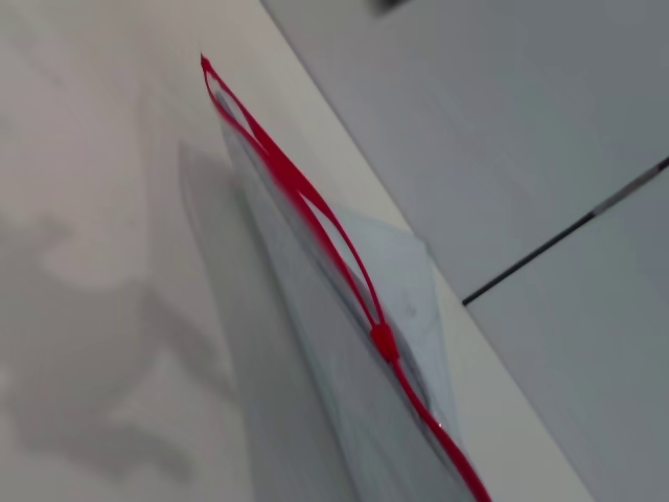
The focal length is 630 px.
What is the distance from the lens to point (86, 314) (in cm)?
29.2

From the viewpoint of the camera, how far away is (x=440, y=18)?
0.422 meters

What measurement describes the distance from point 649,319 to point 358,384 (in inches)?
6.91

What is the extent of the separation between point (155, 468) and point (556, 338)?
266 millimetres

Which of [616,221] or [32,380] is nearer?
[32,380]

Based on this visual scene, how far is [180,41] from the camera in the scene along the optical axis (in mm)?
436

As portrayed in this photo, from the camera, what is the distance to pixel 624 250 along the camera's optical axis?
1.235 feet

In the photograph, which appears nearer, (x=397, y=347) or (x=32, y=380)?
(x=32, y=380)

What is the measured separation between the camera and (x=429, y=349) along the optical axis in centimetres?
41.0

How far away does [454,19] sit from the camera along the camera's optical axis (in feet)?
1.364

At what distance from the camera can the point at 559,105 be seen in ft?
1.252

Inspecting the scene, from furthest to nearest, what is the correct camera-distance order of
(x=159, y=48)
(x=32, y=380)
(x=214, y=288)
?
(x=159, y=48)
(x=214, y=288)
(x=32, y=380)

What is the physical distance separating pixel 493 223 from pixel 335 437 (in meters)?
0.185

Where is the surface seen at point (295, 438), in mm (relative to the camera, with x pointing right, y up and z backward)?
(-23, -93, -318)

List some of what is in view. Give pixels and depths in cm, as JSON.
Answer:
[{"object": "zipper", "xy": [314, 210], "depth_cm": 41.8}]

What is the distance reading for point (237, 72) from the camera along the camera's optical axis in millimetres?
455

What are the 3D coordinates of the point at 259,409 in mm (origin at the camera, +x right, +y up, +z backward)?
(-41, -78, -316)

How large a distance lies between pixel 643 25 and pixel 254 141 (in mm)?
237
